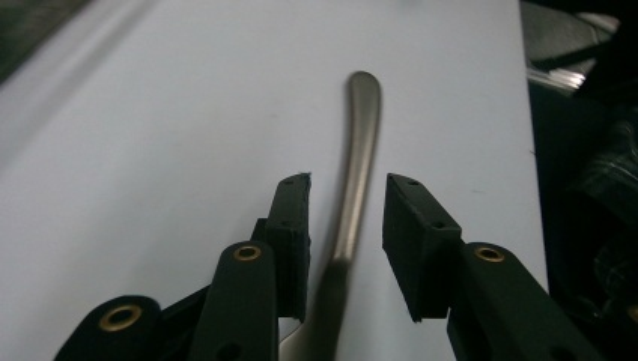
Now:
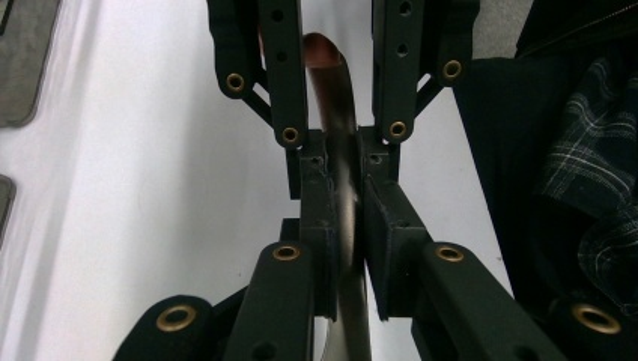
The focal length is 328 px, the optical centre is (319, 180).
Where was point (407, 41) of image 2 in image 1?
moved
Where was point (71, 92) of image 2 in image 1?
out of view
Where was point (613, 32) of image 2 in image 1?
out of view
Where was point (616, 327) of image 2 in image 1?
on the gripper
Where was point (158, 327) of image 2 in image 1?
on the gripper
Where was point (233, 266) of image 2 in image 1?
[296, 73]
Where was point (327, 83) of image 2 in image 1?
moved
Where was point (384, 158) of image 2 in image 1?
moved
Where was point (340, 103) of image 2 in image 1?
moved
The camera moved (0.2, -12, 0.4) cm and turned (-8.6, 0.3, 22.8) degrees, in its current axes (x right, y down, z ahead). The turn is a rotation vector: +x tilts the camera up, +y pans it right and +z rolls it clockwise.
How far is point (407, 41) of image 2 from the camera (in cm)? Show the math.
In image 1: it moved, so can't triangulate
Depth ≈ 7.6 cm
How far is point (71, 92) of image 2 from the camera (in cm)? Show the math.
In image 1: out of view, so can't triangulate
Depth ≈ 21.1 cm
